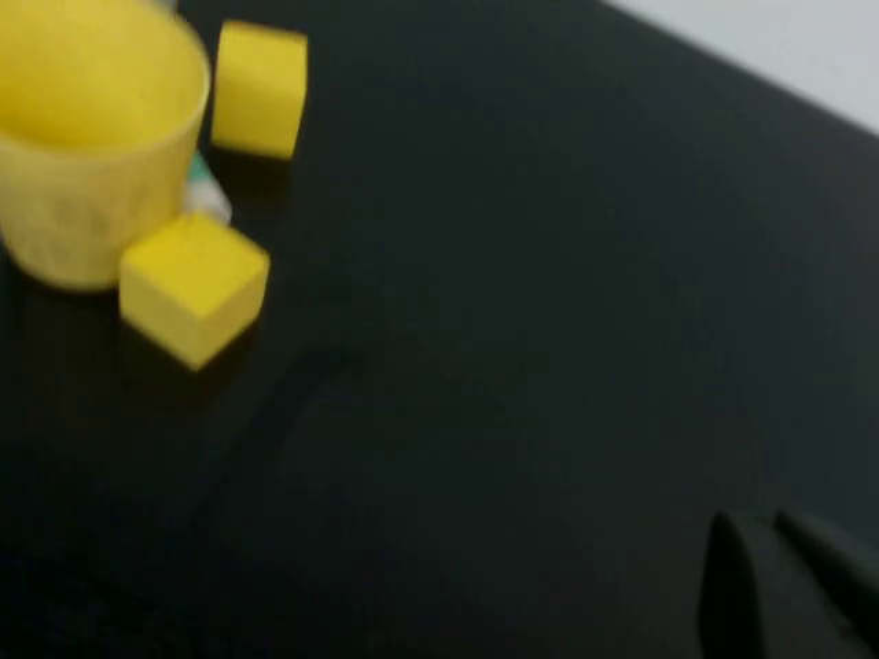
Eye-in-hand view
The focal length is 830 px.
Q: Sweeping sideways from the photo's centre, which direction gets you to the edge without ever passing the yellow cup, left or right?
A: right
Q: For a grab at the centre of this view, which way should the robot correct to get the yellow cup, left or right?
A: left
